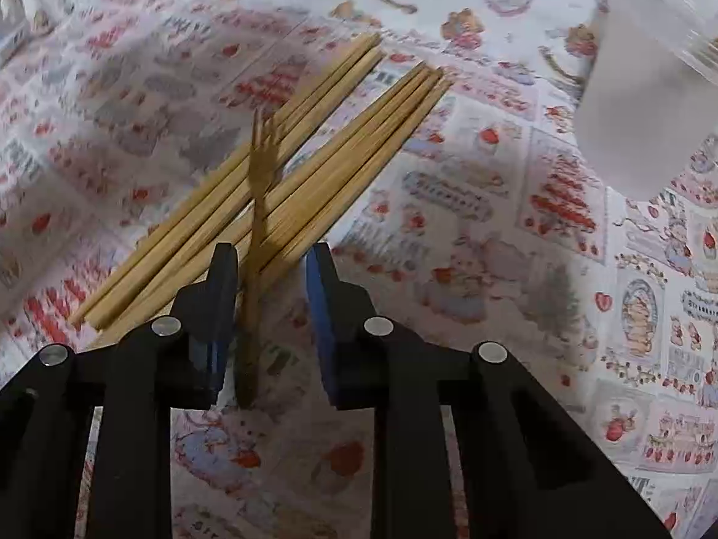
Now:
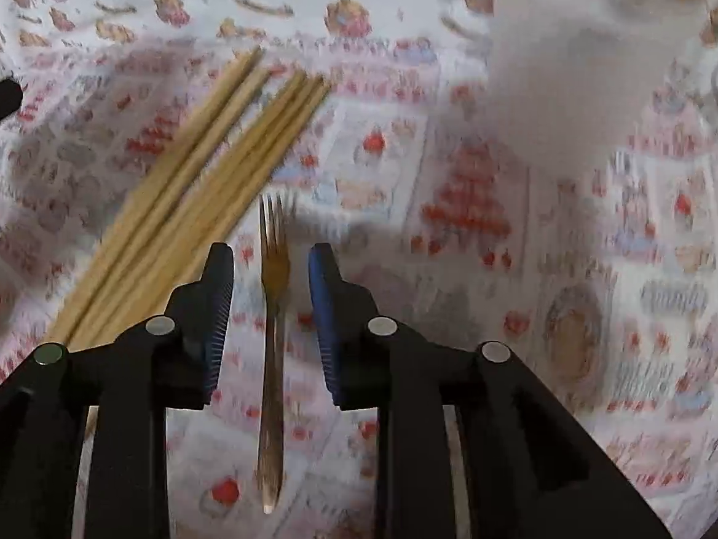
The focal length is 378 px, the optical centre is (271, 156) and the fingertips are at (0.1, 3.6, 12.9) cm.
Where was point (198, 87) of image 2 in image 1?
[315, 53]
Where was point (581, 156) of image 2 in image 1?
[645, 183]
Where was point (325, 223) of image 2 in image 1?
[455, 193]
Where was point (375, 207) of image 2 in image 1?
[495, 188]
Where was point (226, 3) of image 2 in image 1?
out of view
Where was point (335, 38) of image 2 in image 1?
[448, 45]
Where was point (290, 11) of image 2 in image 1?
[413, 9]
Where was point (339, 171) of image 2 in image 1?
[463, 153]
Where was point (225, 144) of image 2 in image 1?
[349, 106]
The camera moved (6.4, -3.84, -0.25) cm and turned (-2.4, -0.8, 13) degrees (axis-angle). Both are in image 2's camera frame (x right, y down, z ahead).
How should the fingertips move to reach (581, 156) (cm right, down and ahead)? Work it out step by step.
Match in image 1: (645, 183)
Lens distortion: too large to triangulate
Depth ≈ 12.3 cm
Right of the camera ≈ 13.4 cm
Down from the camera ≈ 0.0 cm
From the fingertips = (right, down, depth) − fingertips = (13.4, 0.0, 12.3) − (0.1, 3.6, 12.9) = (13.3, -3.6, -0.6) cm
If I closed now, would that point be between the fingertips? no
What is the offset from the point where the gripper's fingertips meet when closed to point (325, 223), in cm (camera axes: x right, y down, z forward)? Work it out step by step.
Match in image 1: (455, 193)
Lens distortion: too large to triangulate
Depth ≈ 16.0 cm
Right of the camera = (x − centre x) × depth ÷ focal length = (325 − 271) × 16.0 ÷ 378 = 2.3 cm
Down from the camera = (y − centre y) × depth ÷ focal length = (223 − 156) × 16.0 ÷ 378 = 2.8 cm
From the fingertips = (right, down, depth) − fingertips = (2.3, 2.8, 16.0) − (0.1, 3.6, 12.9) = (2.2, -0.8, 3.1) cm
If I closed now, would that point be between the fingertips? no
